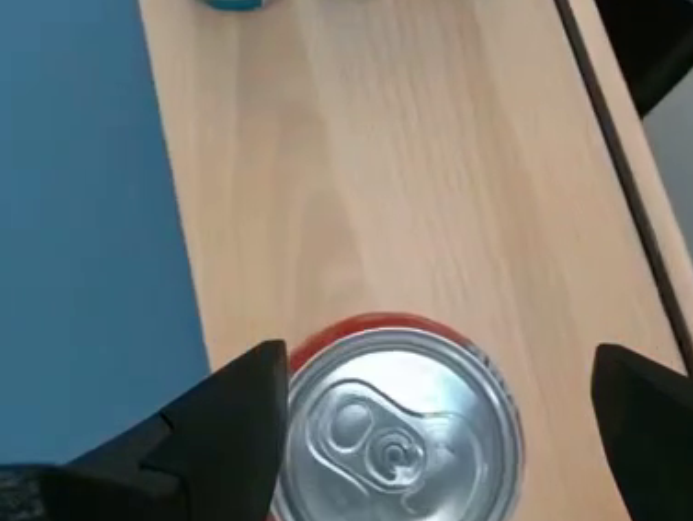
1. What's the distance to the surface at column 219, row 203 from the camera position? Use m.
0.268 metres.
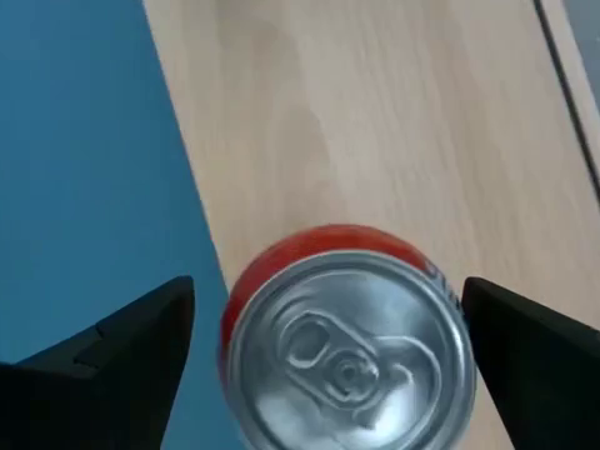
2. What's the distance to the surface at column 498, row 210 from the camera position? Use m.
0.208 metres.
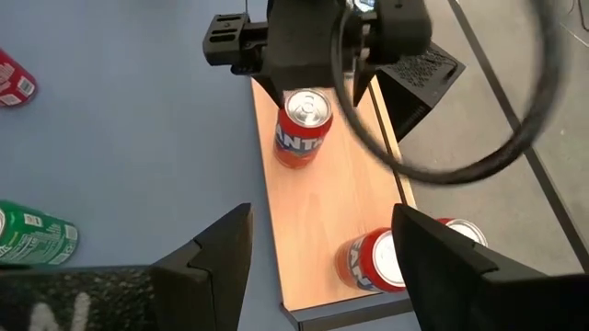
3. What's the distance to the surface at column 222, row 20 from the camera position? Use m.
0.261 metres.
